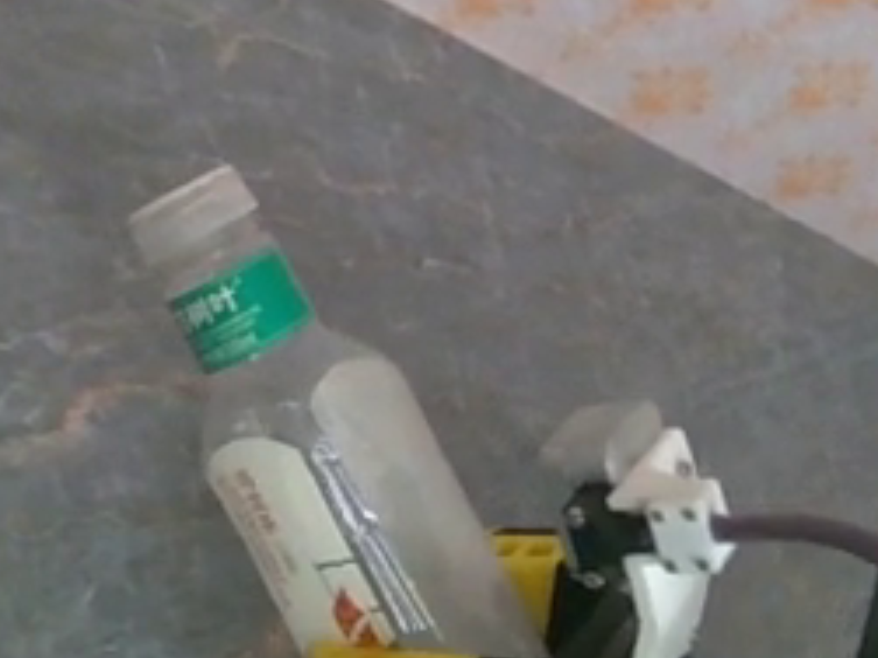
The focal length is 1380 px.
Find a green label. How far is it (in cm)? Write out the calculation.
Location: (232, 320)
Opposite edges: (186, 340), (299, 284)
Size in pixels = sqrt((299 - 186)**2 + (340 - 284)**2) = 126 px
True size ~ 3.9 cm
Distance = focal length * true size / size in pixels = 1380 * 3.9 / 126 = 42.7 cm
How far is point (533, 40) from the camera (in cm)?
77.0
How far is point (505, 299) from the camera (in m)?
0.684
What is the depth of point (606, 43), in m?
0.772
